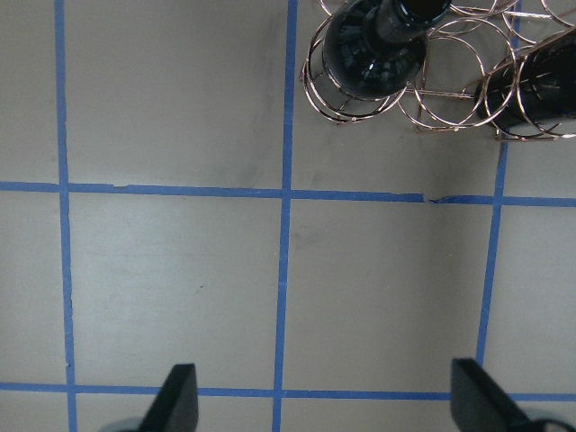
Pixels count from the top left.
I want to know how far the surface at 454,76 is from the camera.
44.6 centimeters

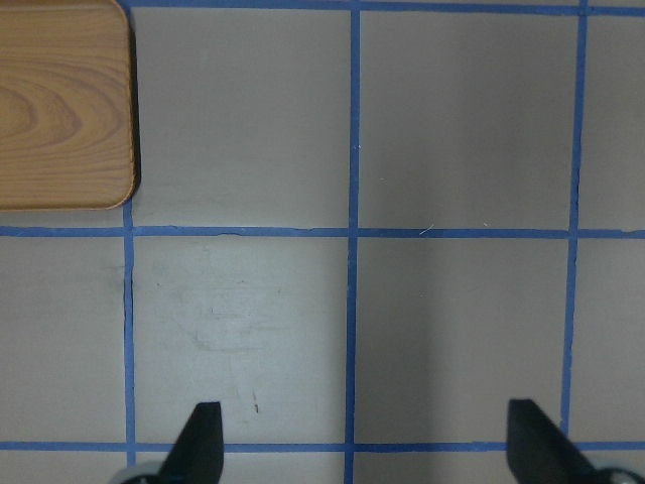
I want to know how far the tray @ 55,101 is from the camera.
48.9 centimeters

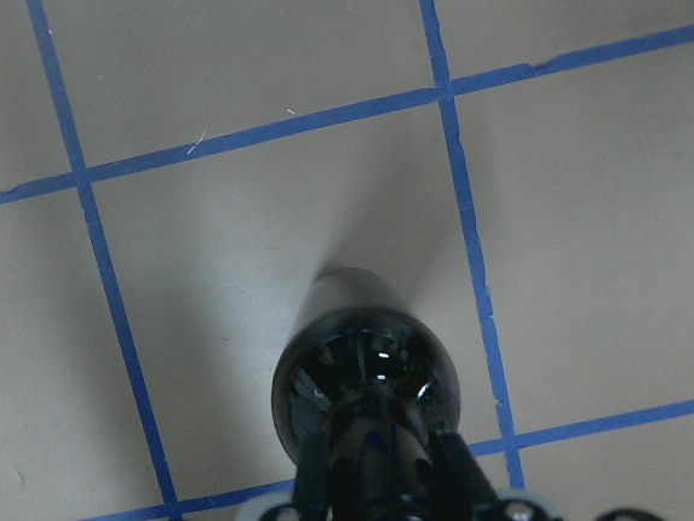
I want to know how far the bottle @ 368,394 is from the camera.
19.6 centimeters

